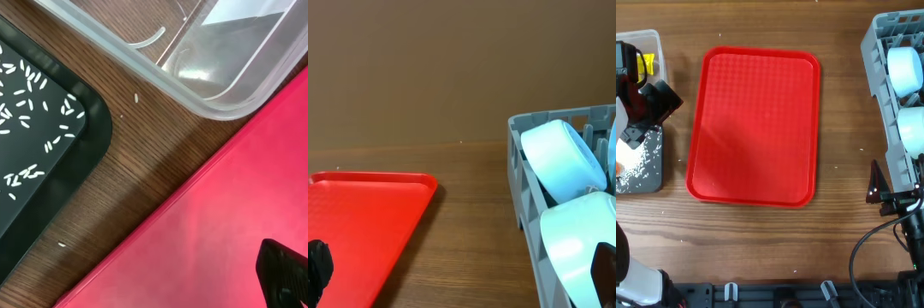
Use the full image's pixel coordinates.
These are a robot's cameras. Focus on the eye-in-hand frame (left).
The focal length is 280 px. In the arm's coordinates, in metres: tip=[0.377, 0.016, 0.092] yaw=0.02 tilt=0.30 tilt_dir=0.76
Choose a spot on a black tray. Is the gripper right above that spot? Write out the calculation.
Black tray: at (82, 128)
Spot straight below the gripper: (91, 167)
Error right in the picture ~ -0.005 m
Error up in the picture ~ 0.026 m
Picture right, in the arm's axes = (cos(yaw), sin(yaw)) = (cos(0.02), sin(0.02)) = (1.000, 0.020)
Picture up, in the arm's axes = (-sin(yaw), cos(yaw)) = (-0.020, 1.000)
Move = error right * picture right + error up * picture up = -0.005 * (1.000, 0.020) + 0.026 * (-0.020, 1.000) = (-0.006, 0.026) m
Goal = tip + move = (0.377, 0.016) + (-0.006, 0.026) = (0.371, 0.042) m
Distance to move = sqrt((-0.006)**2 + 0.026**2) = 0.027 m
Lined up (within 0.02 m)? 0.027 >= 0.02, so no
